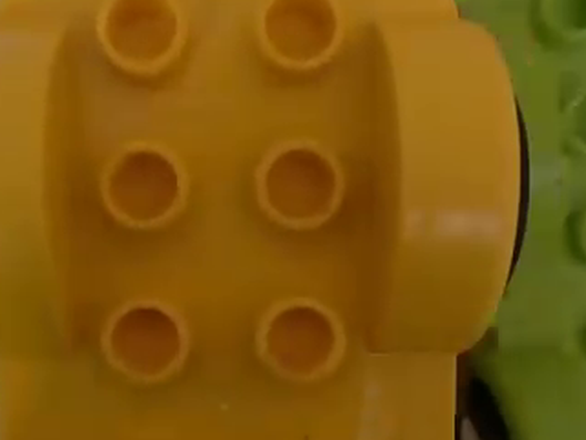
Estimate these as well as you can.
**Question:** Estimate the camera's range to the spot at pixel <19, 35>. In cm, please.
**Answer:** About 6.8 cm.

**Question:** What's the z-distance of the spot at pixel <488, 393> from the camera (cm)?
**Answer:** 10.6 cm or so.

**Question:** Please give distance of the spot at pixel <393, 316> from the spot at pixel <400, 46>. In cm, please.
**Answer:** The distance is about 2.5 cm.

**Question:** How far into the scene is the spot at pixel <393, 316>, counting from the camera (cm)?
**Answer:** The camera is 6.9 cm from the spot at pixel <393, 316>.

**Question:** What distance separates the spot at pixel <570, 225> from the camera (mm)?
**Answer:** I'd say 104 mm.

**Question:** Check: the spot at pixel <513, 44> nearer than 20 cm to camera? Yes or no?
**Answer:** Yes

